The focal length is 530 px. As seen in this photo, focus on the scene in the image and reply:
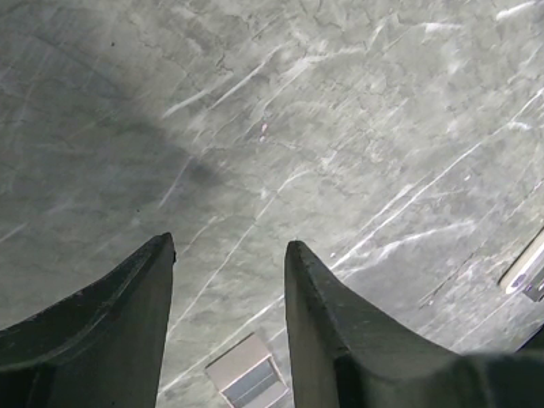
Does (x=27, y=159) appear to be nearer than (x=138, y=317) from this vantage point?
No

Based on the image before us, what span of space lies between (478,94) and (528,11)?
40mm

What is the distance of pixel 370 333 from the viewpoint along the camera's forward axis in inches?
3.29

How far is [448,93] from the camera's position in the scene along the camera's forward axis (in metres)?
0.233

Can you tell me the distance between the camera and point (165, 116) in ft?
0.495

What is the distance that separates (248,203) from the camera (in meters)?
0.198

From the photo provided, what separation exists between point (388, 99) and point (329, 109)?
0.102 ft

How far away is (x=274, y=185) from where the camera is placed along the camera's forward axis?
20.0 cm

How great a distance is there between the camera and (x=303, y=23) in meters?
0.160

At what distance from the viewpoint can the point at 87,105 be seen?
0.134m

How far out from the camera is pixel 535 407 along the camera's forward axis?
0.033 m

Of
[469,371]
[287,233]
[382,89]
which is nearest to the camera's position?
[469,371]

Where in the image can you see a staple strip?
[249,376]

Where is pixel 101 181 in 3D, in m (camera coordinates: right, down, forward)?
(-0.049, -0.006, 0.151)

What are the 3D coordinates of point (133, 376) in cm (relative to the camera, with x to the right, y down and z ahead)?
(-2.6, 3.3, 10.1)

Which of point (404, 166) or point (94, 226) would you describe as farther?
point (404, 166)

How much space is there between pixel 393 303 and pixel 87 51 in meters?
0.276
